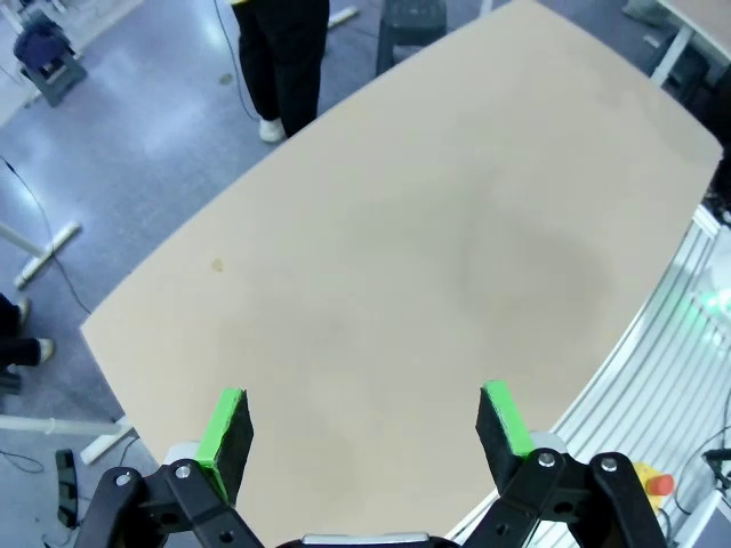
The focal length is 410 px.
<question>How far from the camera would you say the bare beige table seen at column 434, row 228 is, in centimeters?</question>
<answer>59.9</answer>
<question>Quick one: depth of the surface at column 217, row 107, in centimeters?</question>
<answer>187.7</answer>
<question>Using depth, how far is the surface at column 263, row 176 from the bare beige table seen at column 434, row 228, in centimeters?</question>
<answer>28.8</answer>
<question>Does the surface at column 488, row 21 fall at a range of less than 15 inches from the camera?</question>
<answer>No</answer>
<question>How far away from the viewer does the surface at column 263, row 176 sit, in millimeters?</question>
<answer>648</answer>
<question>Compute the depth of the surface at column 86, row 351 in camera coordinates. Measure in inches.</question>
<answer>59.4</answer>
